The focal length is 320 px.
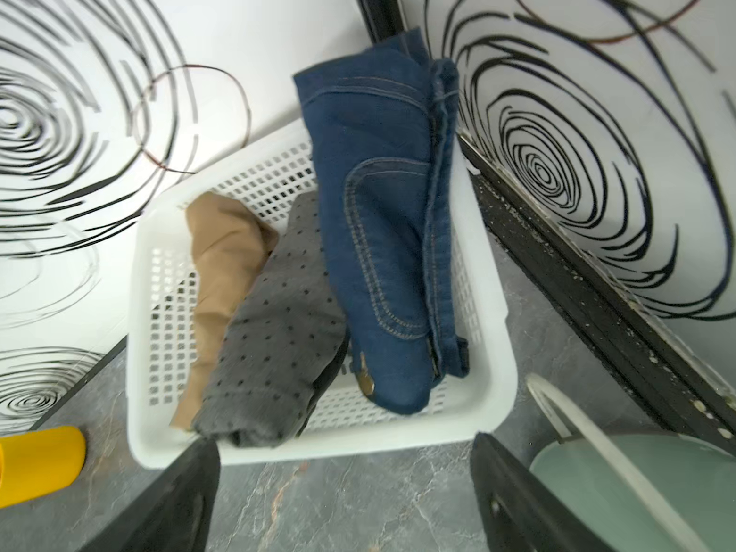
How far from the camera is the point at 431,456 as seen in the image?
298mm

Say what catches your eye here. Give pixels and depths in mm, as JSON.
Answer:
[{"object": "grey dotted skirt", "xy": [282, 333], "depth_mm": 255}, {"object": "tan skirt", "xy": [226, 264], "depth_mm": 332}, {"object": "blue denim skirt", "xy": [380, 211], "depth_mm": 223}]

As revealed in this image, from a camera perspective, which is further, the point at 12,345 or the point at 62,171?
the point at 12,345

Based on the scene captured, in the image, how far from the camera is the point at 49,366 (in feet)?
1.55

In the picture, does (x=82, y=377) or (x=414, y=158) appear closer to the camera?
(x=414, y=158)

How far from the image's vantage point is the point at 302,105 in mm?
235

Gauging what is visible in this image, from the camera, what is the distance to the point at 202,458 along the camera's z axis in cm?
8.3

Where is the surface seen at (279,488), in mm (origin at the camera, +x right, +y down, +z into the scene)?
(-97, 215, 341)

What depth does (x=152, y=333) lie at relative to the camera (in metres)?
0.35

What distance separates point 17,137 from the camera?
250 mm

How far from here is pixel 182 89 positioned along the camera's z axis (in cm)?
29.3

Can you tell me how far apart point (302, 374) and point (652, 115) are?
9.92 inches

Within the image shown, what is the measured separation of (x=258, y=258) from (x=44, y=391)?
51.0 centimetres

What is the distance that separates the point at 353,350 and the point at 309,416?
57 millimetres

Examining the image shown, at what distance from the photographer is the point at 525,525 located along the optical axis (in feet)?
0.24

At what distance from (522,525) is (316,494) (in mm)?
311

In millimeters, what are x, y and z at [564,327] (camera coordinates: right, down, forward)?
(167, 41, 285)

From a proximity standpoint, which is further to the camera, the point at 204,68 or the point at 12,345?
the point at 12,345
